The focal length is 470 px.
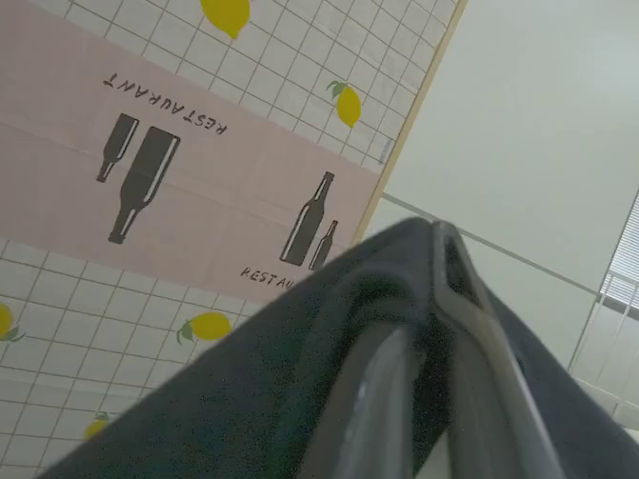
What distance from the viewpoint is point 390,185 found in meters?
0.932

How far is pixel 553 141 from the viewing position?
1302 millimetres

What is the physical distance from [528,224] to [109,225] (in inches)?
43.18

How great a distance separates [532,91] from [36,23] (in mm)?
1122

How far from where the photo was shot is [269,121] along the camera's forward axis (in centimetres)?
81.5

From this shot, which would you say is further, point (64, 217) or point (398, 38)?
point (398, 38)

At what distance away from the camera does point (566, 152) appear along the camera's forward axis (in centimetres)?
133.3

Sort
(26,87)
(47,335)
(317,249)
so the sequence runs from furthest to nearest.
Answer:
(317,249) > (47,335) > (26,87)

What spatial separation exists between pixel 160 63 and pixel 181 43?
4.4 cm

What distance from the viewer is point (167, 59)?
0.738m

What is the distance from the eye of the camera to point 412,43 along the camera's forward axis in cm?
88.0

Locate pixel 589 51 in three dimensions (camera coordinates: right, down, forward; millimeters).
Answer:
(781, -550, 1221)

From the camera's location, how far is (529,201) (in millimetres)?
1318

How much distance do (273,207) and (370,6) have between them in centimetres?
40.8

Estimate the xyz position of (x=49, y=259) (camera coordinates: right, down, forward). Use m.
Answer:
(-0.385, 0.026, 0.754)

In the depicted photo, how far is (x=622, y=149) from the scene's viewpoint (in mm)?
1412

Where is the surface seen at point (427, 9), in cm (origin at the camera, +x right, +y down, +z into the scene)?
(20.6, -45.5, 87.4)

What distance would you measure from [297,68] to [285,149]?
5.54 inches

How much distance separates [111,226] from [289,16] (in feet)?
1.431

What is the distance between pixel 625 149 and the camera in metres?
1.398

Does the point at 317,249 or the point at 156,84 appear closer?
the point at 156,84

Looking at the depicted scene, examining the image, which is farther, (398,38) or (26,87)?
(398,38)

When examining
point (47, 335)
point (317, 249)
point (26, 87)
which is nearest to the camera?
point (26, 87)
